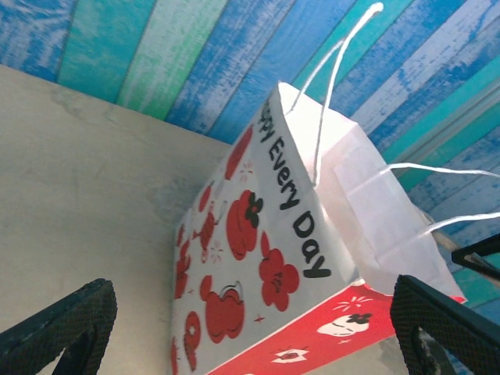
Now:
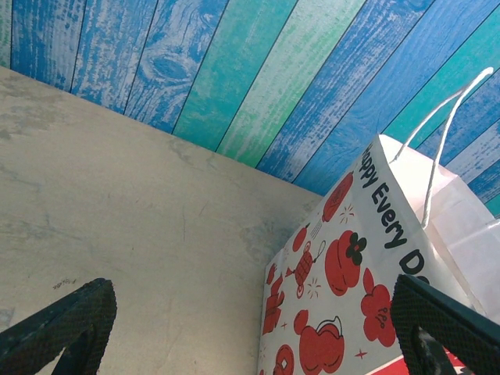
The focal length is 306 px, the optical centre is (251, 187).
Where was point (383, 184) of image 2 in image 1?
[279, 139]
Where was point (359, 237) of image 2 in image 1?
[257, 198]
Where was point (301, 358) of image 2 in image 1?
[207, 325]
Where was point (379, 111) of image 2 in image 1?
[291, 56]
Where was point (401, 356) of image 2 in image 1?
[293, 321]
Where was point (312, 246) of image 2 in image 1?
[215, 207]
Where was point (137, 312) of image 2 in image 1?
[18, 301]
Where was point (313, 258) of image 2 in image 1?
[215, 220]
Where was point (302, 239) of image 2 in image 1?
[207, 199]
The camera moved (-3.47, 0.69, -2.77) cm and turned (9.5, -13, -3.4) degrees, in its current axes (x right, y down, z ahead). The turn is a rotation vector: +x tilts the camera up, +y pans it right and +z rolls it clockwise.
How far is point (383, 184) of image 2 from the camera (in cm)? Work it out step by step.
Match in image 1: (279, 139)
Lens distortion: small
Corrected for the turn = (279, 139) rotated by (-9.5, 13, 3.4) degrees = (353, 193)
Parallax in x = 353 − 383 = -30 px
Pixels from centre = 353 − 251 = 102 px
Depth = (focal length × move right − pixels from centre × move ahead) ÷ parallax = (306 × (-3.47) − 102 × (-2.77)) ÷ (-30) = (-1061.82 − (-282.54)) ÷ (-30) = -779.28 ÷ (-30) = 26.0 cm
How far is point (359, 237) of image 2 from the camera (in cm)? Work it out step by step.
Match in image 1: (257, 198)
Lens distortion: small
Corrected for the turn = (257, 198) rotated by (-9.5, 13, 3.4) degrees = (327, 253)
Parallax in x = 327 − 359 = -32 px
Pixels from centre = 327 − 251 = 76 px
Depth = (focal length × move right − pixels from centre × move ahead) ÷ parallax = (306 × (-3.47) − 76 × (-2.77)) ÷ (-32) = (-1061.82 − (-210.52)) ÷ (-32) = -851.3 ÷ (-32) = 26.6 cm
